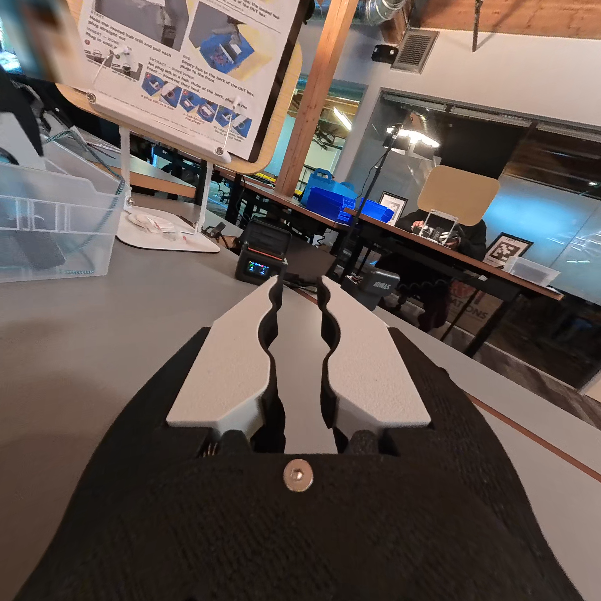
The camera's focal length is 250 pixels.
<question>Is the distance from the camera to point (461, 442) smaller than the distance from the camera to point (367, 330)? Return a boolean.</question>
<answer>True</answer>
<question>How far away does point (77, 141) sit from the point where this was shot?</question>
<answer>About 63.1 cm</answer>
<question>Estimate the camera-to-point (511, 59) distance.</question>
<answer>About 270.0 cm</answer>
